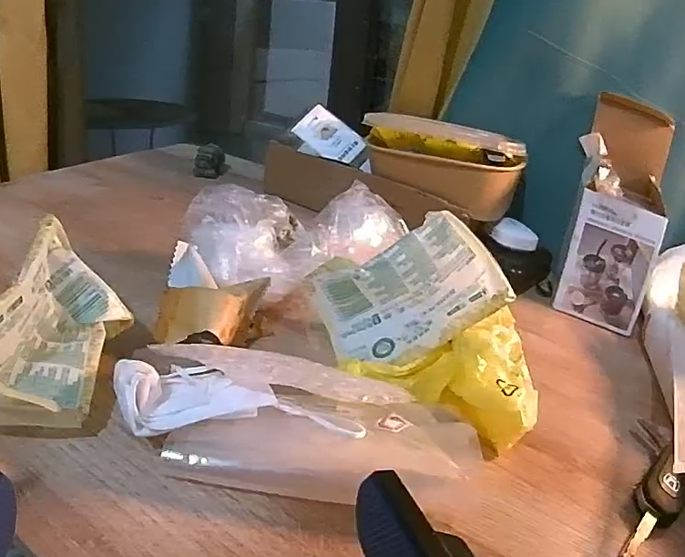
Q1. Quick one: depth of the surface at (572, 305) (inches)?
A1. Approximately 20.9 in

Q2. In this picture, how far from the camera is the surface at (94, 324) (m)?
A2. Approximately 0.299 m

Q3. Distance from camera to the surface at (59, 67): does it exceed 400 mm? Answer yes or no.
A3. Yes

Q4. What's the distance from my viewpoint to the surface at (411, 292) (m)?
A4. Approximately 0.353 m

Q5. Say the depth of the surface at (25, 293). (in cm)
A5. Approximately 25.0 cm

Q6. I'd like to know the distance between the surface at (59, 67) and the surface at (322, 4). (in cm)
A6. Approximately 156.6 cm

